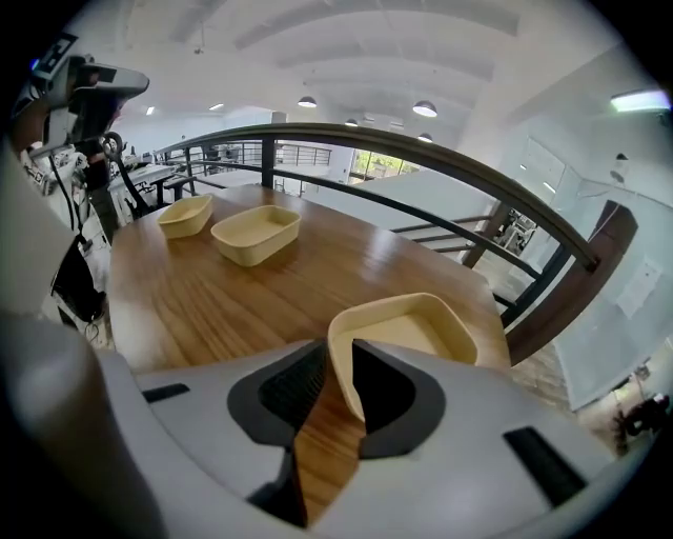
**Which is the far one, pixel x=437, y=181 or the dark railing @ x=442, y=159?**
Pixel x=437, y=181.

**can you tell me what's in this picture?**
a gripper is reaching over a brown table with three pale yellow trays on it, in a bright white room with dark railings and hanging lamps.

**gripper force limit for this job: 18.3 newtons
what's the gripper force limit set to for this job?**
the gripper force limit is 18.3 newtons.

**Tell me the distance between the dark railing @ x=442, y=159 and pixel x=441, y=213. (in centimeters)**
About 178.9 cm.

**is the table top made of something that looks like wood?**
yes, it looks like wood

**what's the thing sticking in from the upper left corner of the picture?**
part of a grey and black robot or machine

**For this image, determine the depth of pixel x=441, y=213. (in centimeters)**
About 181.6 cm.

